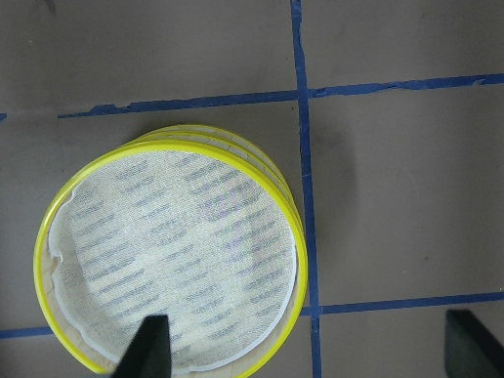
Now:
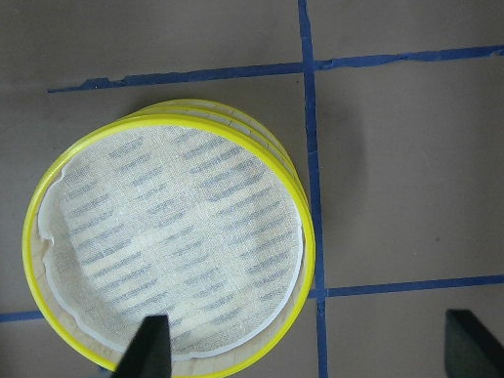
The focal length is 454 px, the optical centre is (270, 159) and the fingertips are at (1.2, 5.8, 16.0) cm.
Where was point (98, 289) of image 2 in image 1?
[102, 305]
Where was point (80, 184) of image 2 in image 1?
[88, 204]
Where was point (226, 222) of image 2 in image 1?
[224, 241]
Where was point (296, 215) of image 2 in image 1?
[290, 235]
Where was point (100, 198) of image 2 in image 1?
[106, 218]
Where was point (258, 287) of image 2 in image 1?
[254, 303]
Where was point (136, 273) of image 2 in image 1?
[139, 290]
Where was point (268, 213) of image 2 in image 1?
[263, 232]
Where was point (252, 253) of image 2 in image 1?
[249, 271]
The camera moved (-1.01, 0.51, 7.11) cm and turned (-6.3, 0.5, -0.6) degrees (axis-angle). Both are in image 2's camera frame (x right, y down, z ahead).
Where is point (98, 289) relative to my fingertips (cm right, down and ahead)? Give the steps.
Match in image 1: (102, 305)
Lens distortion: too large to triangulate
Depth by eye ≈ 34.8 cm
Right of the camera = (x - centre x) × depth / focal length = (98 - 270) × 34.8 / 454 = -13.2 cm
Down from the camera = (y - centre y) × depth / focal length = (289 - 159) × 34.8 / 454 = 10.0 cm
Offset = (right, down, depth) - fingertips = (-13.2, 10.0, 34.8) - (1.2, 5.8, 16.0) = (-14.4, 4.2, 18.8) cm
Between the fingers? no
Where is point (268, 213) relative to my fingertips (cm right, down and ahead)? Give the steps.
Match in image 1: (263, 232)
Lens distortion: too large to triangulate
Depth by eye ≈ 33.5 cm
Right of the camera = (x - centre x) × depth / focal length = (268 - 270) × 33.5 / 454 = -0.1 cm
Down from the camera = (y - centre y) × depth / focal length = (213 - 159) × 33.5 / 454 = 4.0 cm
Offset = (right, down, depth) - fingertips = (-0.1, 4.0, 33.5) - (1.2, 5.8, 16.0) = (-1.3, -1.8, 17.5) cm
Between the fingers? no
